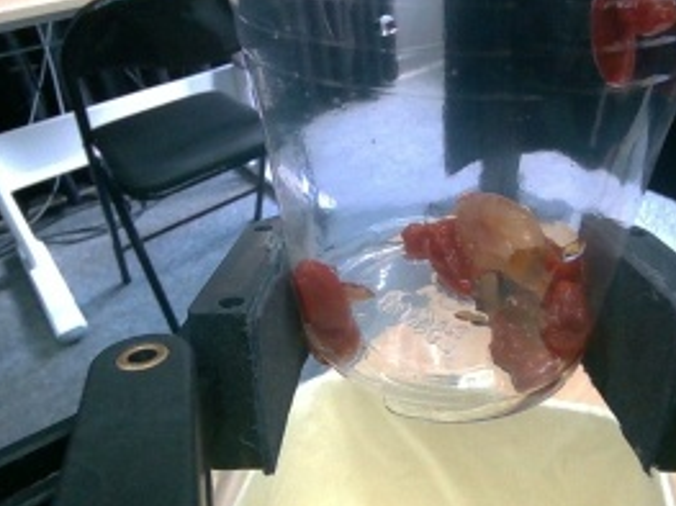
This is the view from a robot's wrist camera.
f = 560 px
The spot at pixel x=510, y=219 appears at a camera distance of 71 millimetres.
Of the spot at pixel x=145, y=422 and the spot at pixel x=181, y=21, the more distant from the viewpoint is the spot at pixel x=181, y=21.
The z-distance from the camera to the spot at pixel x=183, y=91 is 1666 millimetres.
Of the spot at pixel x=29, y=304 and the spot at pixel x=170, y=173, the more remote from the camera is the spot at pixel x=29, y=304.
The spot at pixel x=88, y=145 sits 1101 millimetres from the camera.
